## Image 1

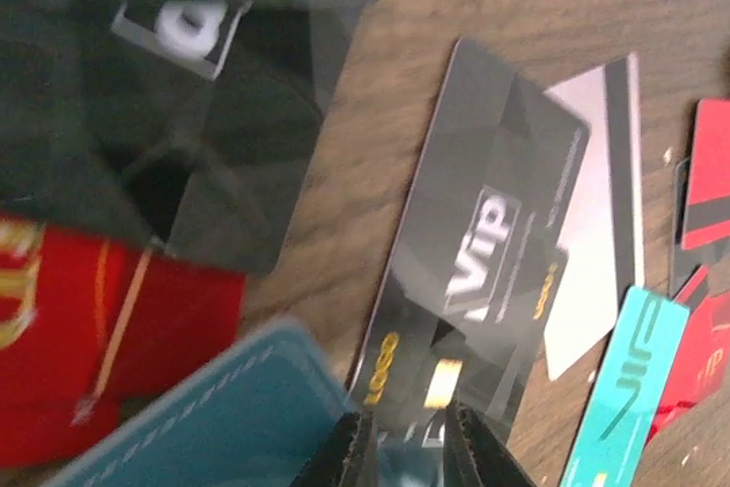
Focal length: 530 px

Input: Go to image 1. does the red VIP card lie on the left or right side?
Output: right
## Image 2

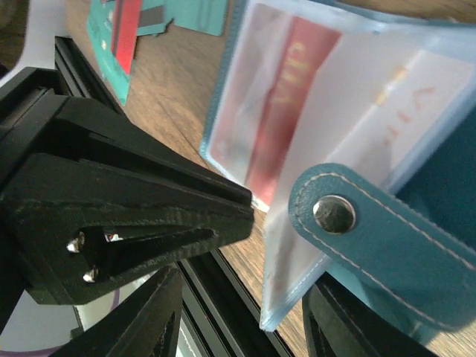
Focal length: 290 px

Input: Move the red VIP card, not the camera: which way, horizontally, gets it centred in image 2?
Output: right
